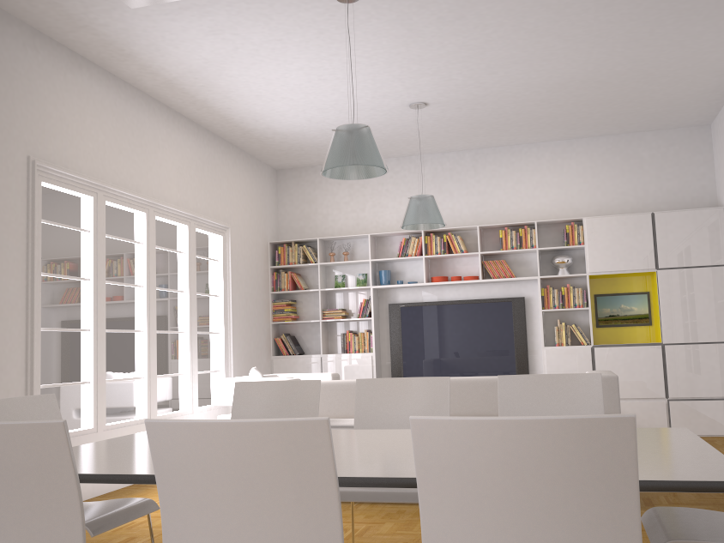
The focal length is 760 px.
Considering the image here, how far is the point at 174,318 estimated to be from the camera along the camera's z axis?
738 cm

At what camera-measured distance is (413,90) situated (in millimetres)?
7243

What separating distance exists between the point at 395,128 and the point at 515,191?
1852 mm

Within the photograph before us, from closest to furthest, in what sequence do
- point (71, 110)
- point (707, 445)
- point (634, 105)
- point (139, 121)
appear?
point (707, 445) → point (71, 110) → point (139, 121) → point (634, 105)

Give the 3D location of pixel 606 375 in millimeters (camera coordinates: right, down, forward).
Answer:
(1575, 670, 4939)

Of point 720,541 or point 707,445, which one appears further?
point 707,445

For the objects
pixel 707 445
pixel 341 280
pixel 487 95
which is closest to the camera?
pixel 707 445

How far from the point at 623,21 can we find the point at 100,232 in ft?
14.6

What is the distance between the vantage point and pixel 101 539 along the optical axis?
451 cm

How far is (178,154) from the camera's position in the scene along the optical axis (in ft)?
24.8

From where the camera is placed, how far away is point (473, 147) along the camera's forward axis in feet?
30.9

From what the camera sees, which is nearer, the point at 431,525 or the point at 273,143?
the point at 431,525

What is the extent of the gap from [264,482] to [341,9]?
438cm

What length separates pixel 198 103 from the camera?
7362 mm

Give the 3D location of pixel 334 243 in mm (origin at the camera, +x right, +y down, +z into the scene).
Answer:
(-350, -366, 9815)

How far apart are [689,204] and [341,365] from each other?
450 cm

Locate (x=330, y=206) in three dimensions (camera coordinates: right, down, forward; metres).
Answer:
(-0.41, -0.86, 9.97)

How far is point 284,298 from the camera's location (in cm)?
993

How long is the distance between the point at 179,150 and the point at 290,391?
4352 millimetres

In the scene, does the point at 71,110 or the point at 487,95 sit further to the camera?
the point at 487,95

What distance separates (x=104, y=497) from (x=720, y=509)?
4.38m

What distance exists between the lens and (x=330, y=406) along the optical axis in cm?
539

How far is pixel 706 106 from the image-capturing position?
320 inches
